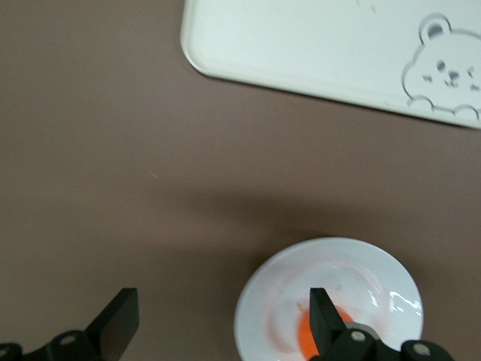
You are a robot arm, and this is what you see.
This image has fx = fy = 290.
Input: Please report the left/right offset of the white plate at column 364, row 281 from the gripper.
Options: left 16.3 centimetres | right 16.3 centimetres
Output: right 16.3 centimetres
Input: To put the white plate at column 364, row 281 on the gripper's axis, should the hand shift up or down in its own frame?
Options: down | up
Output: down
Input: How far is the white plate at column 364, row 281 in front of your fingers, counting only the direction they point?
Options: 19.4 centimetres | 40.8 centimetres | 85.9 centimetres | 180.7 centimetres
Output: 19.4 centimetres
